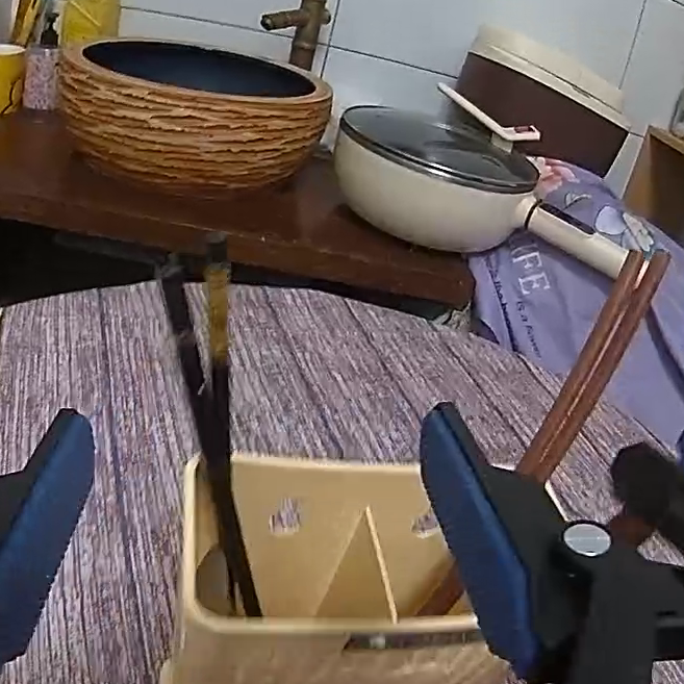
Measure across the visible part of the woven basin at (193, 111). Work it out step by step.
Actual size ≈ 34.8 cm
Edge pixels: (57, 101), (320, 139)
Size in the image = √((320 − 57)² + (139 − 101)²) = 266 px
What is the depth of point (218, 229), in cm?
74.6
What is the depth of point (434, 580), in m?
0.250
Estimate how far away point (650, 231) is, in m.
0.778
